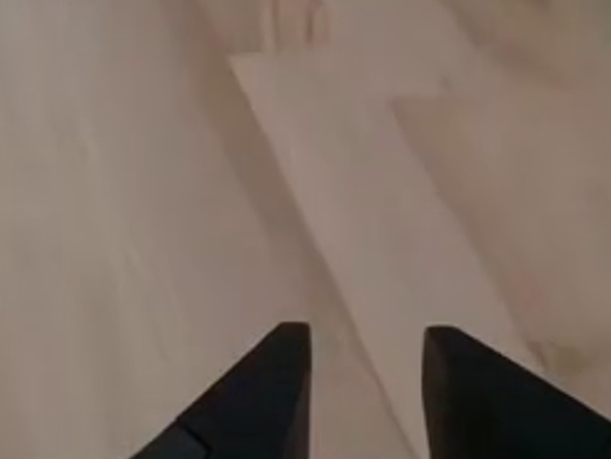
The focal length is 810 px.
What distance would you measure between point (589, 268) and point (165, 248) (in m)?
0.133

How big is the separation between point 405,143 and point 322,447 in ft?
0.366

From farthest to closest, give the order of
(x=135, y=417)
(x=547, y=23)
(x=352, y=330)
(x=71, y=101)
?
(x=547, y=23) → (x=71, y=101) → (x=352, y=330) → (x=135, y=417)

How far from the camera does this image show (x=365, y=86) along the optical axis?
0.950ft

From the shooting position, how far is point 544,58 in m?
0.310

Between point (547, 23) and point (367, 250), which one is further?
point (547, 23)

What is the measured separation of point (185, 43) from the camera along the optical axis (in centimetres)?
29.1

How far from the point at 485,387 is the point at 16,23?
25.3 cm

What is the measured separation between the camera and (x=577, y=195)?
27.2 centimetres

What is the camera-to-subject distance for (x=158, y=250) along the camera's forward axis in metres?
0.240

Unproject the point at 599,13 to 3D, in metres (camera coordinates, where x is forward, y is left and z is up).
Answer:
(0.329, -0.120, 0.088)

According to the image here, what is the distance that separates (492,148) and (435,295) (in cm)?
6.5

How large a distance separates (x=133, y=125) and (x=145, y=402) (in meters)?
0.097

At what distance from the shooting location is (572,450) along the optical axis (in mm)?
70

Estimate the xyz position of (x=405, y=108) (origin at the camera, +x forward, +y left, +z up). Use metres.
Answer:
(0.285, -0.035, 0.043)

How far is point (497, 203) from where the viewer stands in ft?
0.874

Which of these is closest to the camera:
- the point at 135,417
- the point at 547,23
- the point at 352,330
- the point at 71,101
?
the point at 135,417

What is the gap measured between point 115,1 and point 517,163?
15.7cm

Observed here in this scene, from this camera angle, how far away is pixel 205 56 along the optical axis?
28.8cm

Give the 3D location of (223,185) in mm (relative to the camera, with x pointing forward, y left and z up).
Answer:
(257, 26, 14)

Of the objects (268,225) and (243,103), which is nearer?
(268,225)

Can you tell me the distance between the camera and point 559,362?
0.770 ft

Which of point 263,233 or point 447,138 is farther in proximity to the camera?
point 447,138
